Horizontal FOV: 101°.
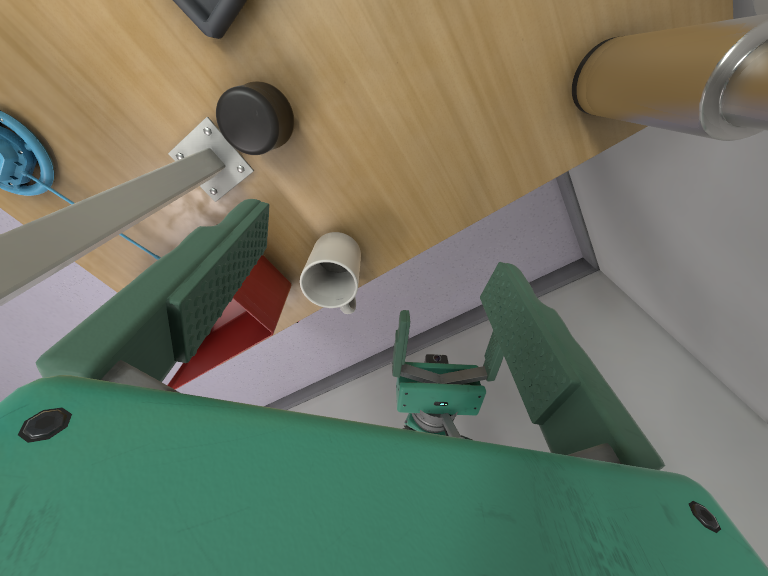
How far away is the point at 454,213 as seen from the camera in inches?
18.60

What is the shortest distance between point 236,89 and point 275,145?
0.207 feet

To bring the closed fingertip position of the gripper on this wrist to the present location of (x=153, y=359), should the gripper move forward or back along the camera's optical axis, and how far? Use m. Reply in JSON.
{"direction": "back", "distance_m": 0.071}

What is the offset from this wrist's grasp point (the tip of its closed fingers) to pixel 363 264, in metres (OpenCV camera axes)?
(-0.034, -0.024, 0.377)

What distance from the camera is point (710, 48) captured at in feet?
0.725

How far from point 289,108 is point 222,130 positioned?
0.086m

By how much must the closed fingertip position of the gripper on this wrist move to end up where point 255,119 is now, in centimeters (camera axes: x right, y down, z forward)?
(-14.1, -16.9, 19.9)

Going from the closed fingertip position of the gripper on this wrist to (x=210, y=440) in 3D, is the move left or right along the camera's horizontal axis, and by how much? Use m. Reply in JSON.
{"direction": "left", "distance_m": 0.022}

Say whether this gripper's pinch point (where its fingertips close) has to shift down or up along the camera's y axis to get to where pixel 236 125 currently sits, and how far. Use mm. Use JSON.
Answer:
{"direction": "up", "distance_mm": 164}

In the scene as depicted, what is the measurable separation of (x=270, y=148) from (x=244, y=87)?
62 millimetres

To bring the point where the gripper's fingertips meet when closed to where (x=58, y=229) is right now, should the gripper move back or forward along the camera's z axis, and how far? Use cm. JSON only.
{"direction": "forward", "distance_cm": 7.3}

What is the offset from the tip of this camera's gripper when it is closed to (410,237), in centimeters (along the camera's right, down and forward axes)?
(4.2, -6.4, 34.9)

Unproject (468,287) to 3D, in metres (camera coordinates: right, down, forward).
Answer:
(0.390, -0.002, 1.453)

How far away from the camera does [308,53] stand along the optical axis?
364mm

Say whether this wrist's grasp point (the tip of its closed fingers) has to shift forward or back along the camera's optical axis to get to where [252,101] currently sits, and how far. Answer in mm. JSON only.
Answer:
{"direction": "forward", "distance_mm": 190}

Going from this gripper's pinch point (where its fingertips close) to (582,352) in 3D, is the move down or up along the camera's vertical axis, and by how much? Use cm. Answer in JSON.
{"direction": "down", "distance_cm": 3.6}

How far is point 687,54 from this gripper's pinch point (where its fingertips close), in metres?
0.293

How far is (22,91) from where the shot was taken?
1.270ft

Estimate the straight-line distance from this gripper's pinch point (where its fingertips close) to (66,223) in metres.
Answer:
0.242

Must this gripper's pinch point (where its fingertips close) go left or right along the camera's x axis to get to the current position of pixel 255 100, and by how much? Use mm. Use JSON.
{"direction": "left", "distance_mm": 137}
